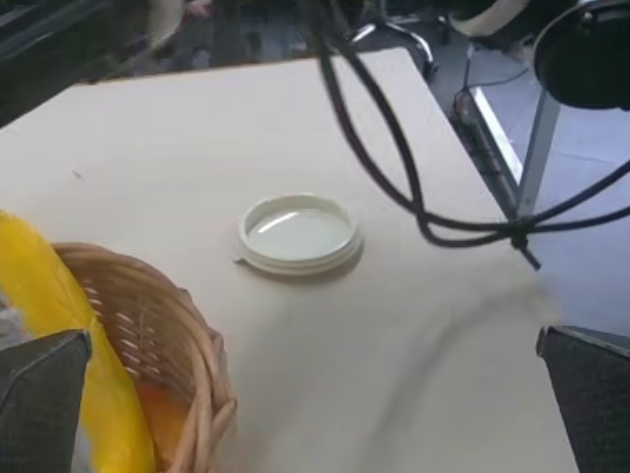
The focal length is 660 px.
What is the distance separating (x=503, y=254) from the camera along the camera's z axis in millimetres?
429

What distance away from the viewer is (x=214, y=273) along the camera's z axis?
1.382ft

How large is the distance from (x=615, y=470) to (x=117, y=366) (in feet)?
0.767

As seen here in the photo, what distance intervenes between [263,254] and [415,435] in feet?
0.512

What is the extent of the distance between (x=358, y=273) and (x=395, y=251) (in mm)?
32

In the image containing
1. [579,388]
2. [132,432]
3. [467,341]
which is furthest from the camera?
[467,341]

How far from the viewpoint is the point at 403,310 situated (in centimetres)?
38.9

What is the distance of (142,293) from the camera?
286mm

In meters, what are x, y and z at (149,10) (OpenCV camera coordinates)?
(-0.052, -0.071, 0.209)

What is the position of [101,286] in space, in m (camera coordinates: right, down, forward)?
(-0.100, 0.023, 0.299)

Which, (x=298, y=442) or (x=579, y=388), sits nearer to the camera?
(x=579, y=388)

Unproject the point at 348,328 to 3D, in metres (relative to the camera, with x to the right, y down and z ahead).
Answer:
(0.019, 0.053, 0.378)

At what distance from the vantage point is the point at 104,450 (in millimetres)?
249

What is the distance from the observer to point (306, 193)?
0.494 metres

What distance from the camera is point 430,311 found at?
38.7cm

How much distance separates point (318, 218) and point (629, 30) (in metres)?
0.226

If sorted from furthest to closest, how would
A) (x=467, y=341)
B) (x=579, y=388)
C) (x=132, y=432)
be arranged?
(x=467, y=341) > (x=132, y=432) > (x=579, y=388)

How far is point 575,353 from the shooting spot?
9.5 centimetres

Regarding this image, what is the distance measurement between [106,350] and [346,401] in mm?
125

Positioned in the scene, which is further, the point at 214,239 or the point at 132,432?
the point at 214,239

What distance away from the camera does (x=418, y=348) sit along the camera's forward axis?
14.31 inches

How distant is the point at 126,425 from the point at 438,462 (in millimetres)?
144
